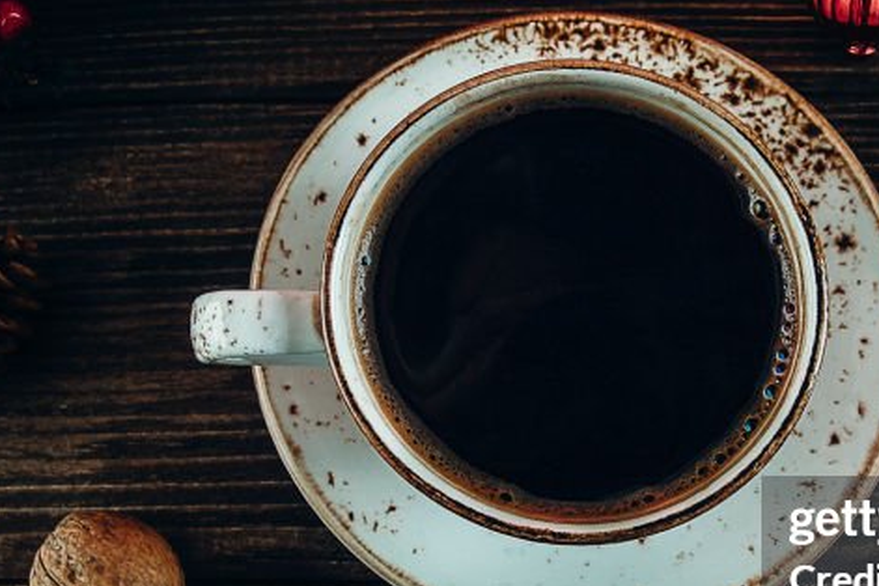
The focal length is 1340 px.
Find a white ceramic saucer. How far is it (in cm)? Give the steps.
Pixel: (663, 557)
Edge pixels: (342, 540), (859, 167)
Span in pixels = sqrt((859 - 342)^2 + (540 - 167)^2) = 638 px
True span ≈ 15.2 cm
Depth = focal length * true span / span in pixels = 1340 * 15.2 / 638 = 31.9 cm
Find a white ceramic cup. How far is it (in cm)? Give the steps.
Pixel: (357, 249)
Edge pixels: (191, 323), (822, 279)
Span in pixels = sqrt((822 - 191)^2 + (323 - 279)^2) = 633 px
True span ≈ 13.8 cm
Depth = focal length * true span / span in pixels = 1340 * 13.8 / 633 = 29.2 cm
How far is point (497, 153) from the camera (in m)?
0.321
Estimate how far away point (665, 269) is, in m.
0.318
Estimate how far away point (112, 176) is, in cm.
35.8
